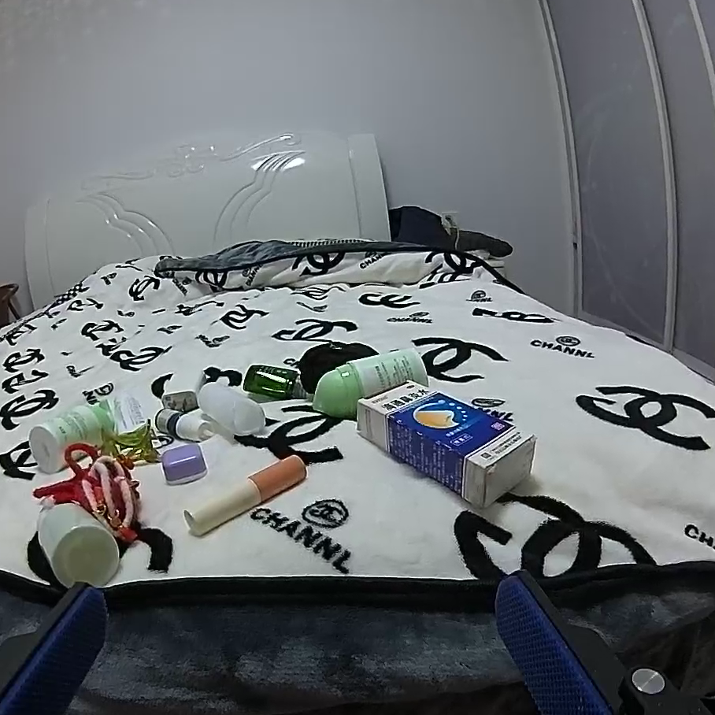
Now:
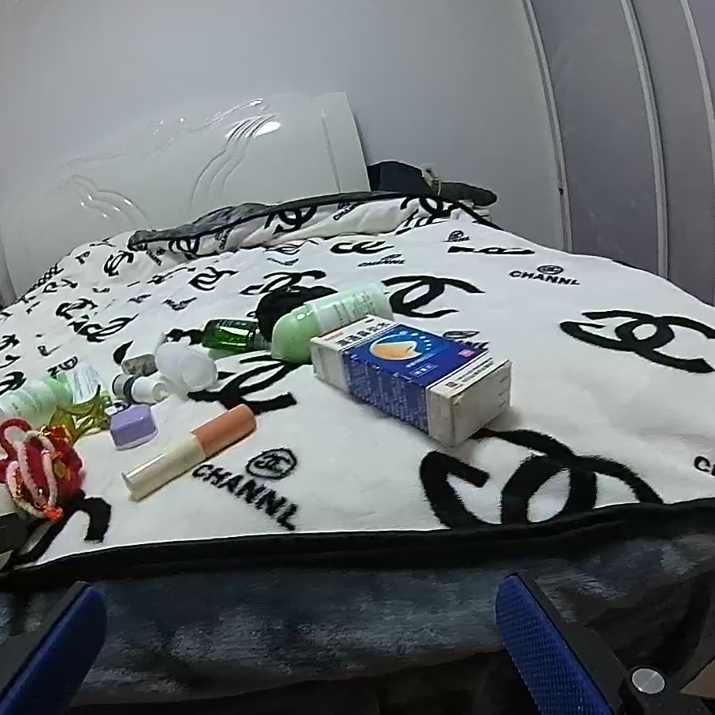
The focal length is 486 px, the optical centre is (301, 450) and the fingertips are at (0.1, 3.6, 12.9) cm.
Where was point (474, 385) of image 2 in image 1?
[505, 457]
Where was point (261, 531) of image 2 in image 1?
[321, 572]
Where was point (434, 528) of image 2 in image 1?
[466, 578]
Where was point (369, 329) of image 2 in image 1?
[411, 395]
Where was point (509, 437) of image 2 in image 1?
[530, 502]
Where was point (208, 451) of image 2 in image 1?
[264, 495]
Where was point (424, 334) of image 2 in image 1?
[460, 405]
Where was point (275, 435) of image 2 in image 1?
[325, 486]
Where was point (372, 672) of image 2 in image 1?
[410, 697]
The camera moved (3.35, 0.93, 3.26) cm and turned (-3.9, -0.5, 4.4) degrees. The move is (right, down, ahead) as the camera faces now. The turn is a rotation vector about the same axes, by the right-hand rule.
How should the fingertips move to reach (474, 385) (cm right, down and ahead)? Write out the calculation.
Match in image 1: (505, 457)
Lens distortion: too large to triangulate
Depth by eye ≈ 22.5 cm
Right of the camera ≈ 8.4 cm
Down from the camera ≈ -3.2 cm
From the fingertips = (right, down, depth) − fingertips = (8.4, -3.2, 22.5) − (0.1, 3.6, 12.9) = (8.3, -6.8, 9.6) cm
Between the fingers? no
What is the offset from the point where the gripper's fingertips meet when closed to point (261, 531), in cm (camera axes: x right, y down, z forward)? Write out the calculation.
Match in image 1: (321, 572)
Lens distortion: small
With the camera's turn undone = (321, 572) rotated by (3.9, 0.5, -4.4) degrees = (333, 535)
Disparity in x = 333 − 261 = 72 px
Pixels from centre = 333 − 301 = 32 px
Depth = (focal length × move right − pixels from centre × move ahead) / disparity = (486 × 3.35 − 32 × 3.26) / 72 = (1628.1 − 104.32) / 72 = 1523.78 / 72 = 21.2 cm
Right of the camera = (x − centre x) × depth / focal length = (261 − 301) × 21.2 / 486 = -1.7 cm
Down from the camera = (y − centre y) × depth / focal length = (531 − 450) × 21.2 / 486 = 3.5 cm
From the fingertips = (right, down, depth) − fingertips = (-1.7, 3.5, 21.2) − (0.1, 3.6, 12.9) = (-1.8, -0.1, 8.3) cm
Between the fingers? no
